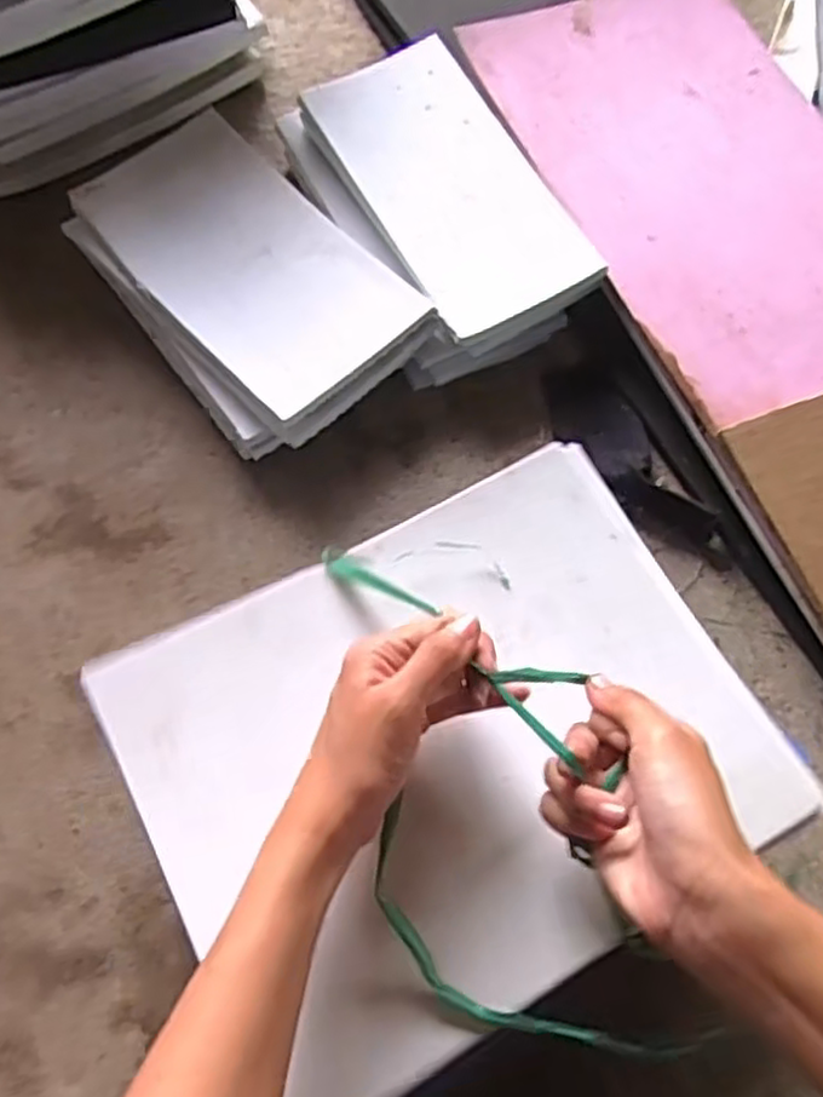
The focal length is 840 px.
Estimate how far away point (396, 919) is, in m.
0.34
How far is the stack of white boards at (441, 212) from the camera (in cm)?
70.8
